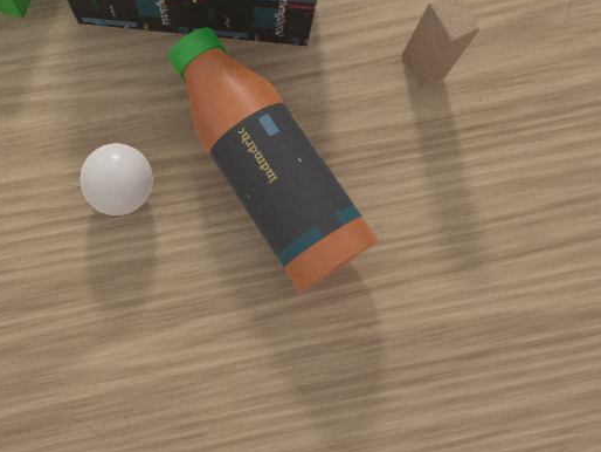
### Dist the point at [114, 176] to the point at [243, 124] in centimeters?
about 7.4 cm

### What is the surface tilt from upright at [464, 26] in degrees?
about 89°

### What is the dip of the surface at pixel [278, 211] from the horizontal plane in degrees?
about 35°

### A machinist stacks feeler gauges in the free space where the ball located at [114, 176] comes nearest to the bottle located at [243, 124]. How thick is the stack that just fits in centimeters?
about 3.1 cm

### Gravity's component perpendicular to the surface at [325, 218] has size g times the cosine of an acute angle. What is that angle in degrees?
about 7°

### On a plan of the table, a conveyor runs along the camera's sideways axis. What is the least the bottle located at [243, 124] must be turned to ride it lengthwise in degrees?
about 56°

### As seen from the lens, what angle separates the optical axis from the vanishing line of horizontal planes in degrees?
about 78°

